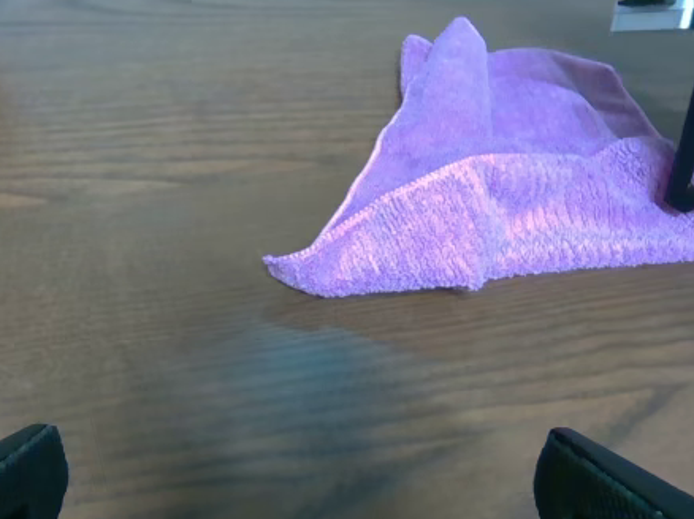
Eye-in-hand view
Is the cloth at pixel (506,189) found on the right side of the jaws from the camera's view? Yes
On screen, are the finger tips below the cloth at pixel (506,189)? Yes
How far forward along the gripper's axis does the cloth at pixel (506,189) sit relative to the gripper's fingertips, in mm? Roughly 179 mm
